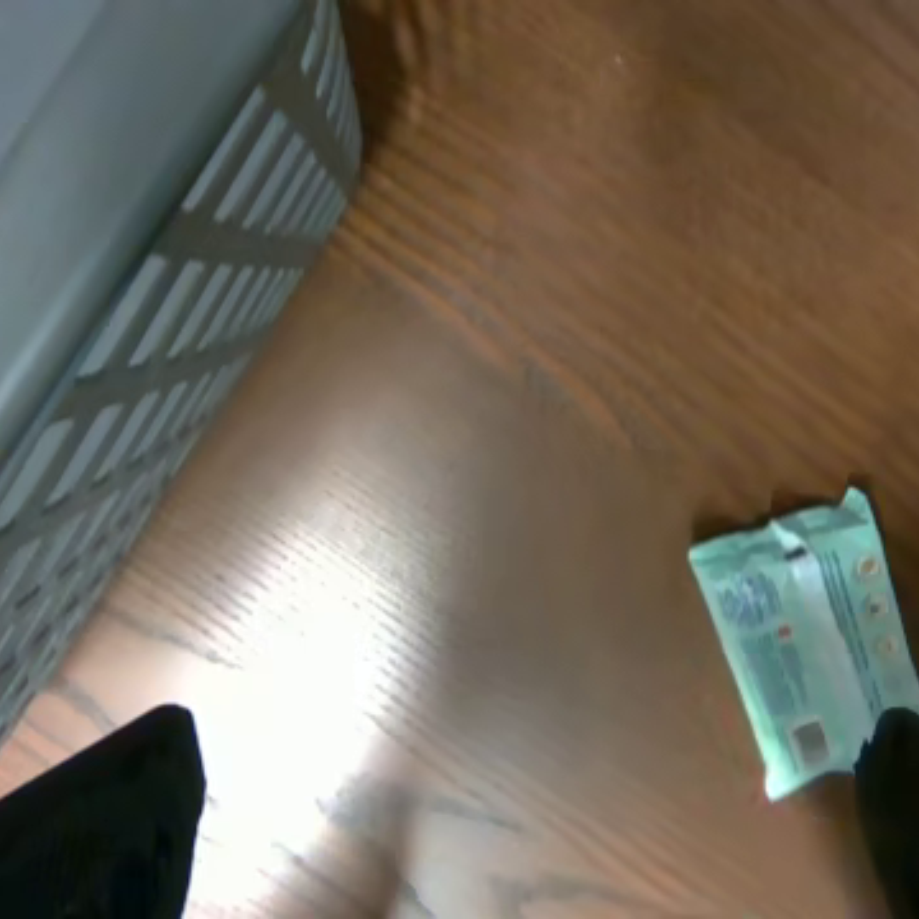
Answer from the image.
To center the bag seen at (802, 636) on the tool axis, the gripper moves 4.9 inches to the right and 6.4 inches down.
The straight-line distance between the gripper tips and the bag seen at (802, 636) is 12.0 inches.
